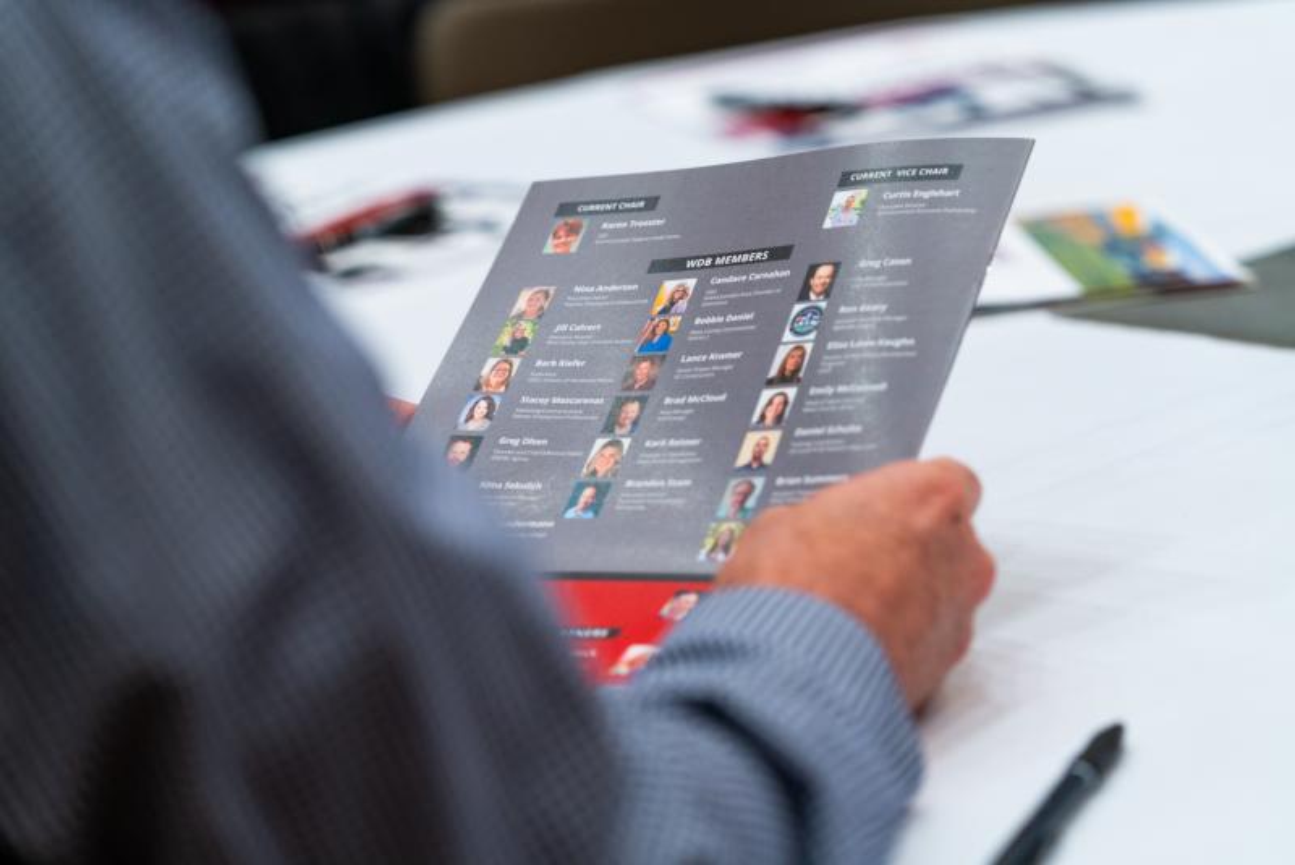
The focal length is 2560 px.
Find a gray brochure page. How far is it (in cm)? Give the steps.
Pixel: (716, 344)
Opposite edges: (454, 465), (1017, 183)
Span in pixels = √((1017 - 454)² + (465 - 183)²) = 630 px
Actual span ≈ 26.0 cm
Distance from the camera = focal length × actual span / span in pixels = 2560 × 26.0 / 630 = 105.7 cm
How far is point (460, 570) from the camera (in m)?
0.756
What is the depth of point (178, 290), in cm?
74.3
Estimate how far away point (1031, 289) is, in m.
1.403
